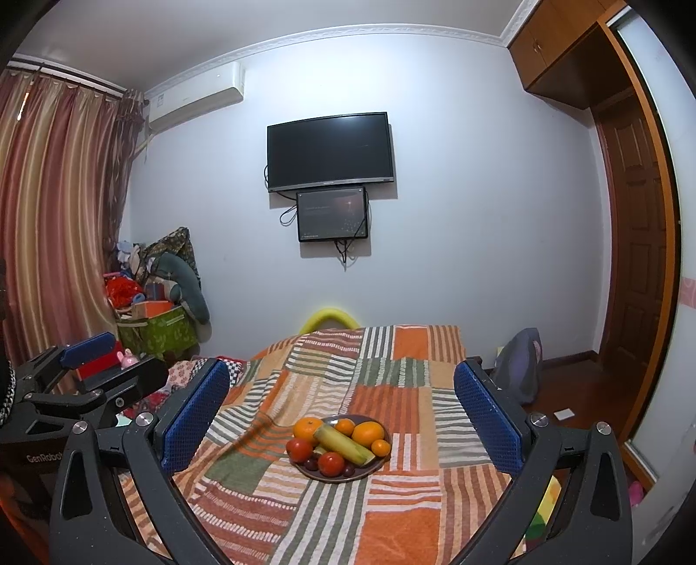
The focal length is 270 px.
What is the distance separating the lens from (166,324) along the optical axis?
1.411 metres

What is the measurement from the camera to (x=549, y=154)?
123.8 cm

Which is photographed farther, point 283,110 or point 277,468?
point 283,110

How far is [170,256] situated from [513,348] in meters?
2.248

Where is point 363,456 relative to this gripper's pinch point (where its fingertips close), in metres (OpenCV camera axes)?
(0.038, 0.253, 0.267)

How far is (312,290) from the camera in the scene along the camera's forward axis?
63.44 inches

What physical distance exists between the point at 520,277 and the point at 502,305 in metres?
0.219

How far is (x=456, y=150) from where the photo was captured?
1.347 meters

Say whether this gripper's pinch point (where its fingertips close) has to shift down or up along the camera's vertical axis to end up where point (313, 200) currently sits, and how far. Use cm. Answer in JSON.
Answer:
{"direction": "up", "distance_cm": 52.6}

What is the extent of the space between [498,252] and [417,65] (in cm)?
133.5

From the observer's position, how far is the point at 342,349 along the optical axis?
813mm

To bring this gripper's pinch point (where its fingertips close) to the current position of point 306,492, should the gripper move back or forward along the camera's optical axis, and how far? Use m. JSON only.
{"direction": "forward", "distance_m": 0.214}

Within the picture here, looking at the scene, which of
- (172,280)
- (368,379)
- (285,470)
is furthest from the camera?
(172,280)

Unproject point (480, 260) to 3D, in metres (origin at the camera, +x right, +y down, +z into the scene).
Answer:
(0.838, -0.169, 1.449)

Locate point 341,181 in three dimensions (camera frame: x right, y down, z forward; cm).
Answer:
(0.2, -59.0, 140.1)

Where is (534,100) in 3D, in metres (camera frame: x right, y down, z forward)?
(1.375, -1.339, 1.166)

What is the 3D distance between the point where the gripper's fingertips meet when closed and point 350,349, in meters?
0.705

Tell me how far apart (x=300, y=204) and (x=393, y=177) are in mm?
540

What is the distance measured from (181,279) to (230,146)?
3.097ft

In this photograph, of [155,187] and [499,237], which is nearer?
[499,237]

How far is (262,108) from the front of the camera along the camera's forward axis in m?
1.436

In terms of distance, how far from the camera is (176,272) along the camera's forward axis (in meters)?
1.527

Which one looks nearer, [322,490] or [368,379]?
[322,490]

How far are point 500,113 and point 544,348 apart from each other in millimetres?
1651

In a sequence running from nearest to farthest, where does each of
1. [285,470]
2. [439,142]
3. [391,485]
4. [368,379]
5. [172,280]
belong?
1. [391,485]
2. [285,470]
3. [368,379]
4. [439,142]
5. [172,280]

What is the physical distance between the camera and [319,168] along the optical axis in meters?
1.401

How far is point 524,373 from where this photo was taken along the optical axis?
120.8 cm
